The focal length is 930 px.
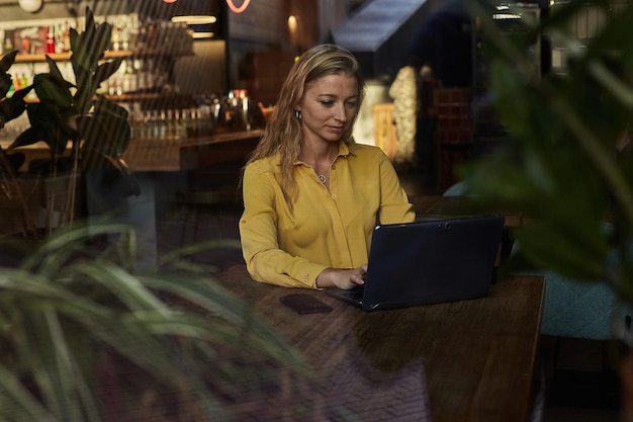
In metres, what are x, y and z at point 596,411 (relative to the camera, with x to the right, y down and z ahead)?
(1.06, 0.76, 3.55)

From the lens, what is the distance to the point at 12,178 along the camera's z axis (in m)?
4.55

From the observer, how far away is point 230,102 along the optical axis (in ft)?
24.0

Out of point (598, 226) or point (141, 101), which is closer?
point (598, 226)

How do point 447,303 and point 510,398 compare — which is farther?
point 447,303

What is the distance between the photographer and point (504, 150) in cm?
59

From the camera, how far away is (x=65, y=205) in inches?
179

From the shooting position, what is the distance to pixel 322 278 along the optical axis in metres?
2.32

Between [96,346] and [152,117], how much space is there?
6028 millimetres

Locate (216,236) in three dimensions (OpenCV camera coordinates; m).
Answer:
(-0.58, 0.15, 5.47)

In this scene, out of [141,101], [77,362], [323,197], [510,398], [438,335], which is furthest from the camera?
[141,101]

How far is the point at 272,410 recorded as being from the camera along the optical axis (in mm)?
1183

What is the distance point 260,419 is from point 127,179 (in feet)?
16.6

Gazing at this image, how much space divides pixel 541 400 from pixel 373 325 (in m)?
0.37

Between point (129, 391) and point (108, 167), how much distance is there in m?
4.56

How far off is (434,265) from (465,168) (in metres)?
1.49

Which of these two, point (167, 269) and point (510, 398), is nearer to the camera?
point (167, 269)

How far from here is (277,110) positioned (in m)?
2.79

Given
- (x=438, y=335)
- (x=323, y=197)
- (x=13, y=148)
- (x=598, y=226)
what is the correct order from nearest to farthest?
(x=598, y=226) < (x=438, y=335) < (x=323, y=197) < (x=13, y=148)

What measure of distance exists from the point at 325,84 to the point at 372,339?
108 centimetres

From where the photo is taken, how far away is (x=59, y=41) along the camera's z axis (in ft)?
22.1

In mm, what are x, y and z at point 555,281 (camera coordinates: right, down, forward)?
(742, 220, 2900)

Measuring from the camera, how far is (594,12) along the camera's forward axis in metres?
0.63
